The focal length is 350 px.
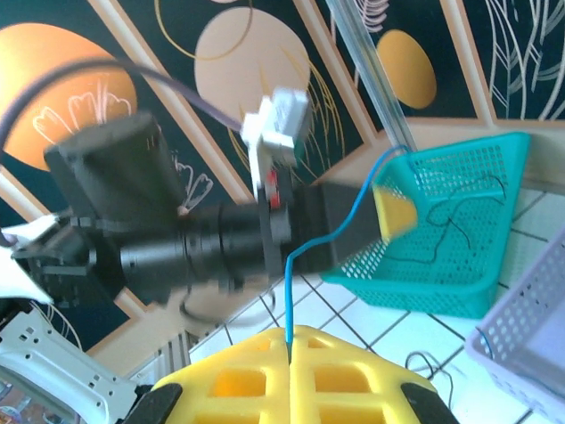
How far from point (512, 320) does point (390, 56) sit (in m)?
0.594

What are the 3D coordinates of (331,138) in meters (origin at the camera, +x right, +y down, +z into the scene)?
(0.120, -0.178, 0.857)

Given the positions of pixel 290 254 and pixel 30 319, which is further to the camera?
pixel 30 319

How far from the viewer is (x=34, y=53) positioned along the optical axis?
0.615 metres

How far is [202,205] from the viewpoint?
2.592 feet

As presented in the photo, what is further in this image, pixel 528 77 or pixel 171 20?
pixel 171 20

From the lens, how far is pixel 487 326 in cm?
37.8

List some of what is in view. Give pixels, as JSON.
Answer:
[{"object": "blue cable", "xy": [289, 297]}]

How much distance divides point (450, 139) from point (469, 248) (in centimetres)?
30.3

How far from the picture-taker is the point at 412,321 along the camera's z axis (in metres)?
0.530

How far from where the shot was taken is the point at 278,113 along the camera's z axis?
0.799 feet

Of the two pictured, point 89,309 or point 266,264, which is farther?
point 89,309

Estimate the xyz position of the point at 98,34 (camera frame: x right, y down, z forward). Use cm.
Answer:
(-33.6, -32.5, 64.1)

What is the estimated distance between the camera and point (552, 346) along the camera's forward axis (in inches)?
15.72

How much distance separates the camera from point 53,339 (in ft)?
1.415

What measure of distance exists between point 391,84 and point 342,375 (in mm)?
863

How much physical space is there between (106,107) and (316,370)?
28.99 inches

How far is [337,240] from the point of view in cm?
21.9
